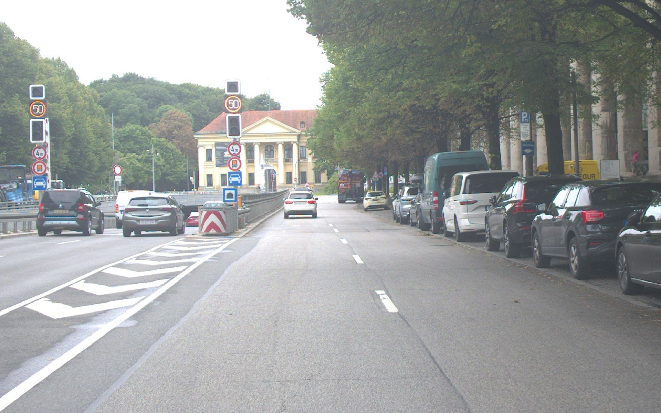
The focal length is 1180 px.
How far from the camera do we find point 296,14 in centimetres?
2104

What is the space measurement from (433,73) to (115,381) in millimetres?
23276

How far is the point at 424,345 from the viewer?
11273 millimetres

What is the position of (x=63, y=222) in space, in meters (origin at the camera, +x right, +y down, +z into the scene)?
(-8.91, 0.66, 39.63)

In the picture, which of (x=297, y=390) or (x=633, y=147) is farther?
(x=633, y=147)

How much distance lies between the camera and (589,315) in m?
13.9

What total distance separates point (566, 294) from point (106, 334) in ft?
23.4

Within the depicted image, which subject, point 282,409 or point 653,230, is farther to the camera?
point 653,230

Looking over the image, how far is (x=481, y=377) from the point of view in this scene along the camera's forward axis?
9.53 m

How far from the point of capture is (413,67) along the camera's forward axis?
33073 millimetres

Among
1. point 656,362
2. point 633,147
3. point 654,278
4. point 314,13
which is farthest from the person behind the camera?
point 633,147

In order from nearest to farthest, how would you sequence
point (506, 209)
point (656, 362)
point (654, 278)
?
point (656, 362) → point (654, 278) → point (506, 209)

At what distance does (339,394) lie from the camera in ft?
28.6

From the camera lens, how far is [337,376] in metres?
9.60

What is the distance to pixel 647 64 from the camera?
1109 inches

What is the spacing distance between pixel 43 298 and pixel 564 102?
18465 millimetres

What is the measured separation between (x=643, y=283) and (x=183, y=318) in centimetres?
589

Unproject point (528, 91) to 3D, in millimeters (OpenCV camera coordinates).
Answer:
(5866, -3243, 34583)

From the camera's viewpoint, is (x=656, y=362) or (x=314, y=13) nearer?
(x=656, y=362)

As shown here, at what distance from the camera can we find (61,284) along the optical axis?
63.0 feet

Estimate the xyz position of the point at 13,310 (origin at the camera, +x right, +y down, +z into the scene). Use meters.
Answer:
(-4.03, 1.37, 15.09)

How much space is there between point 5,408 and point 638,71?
22762mm

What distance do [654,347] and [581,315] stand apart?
2773 millimetres
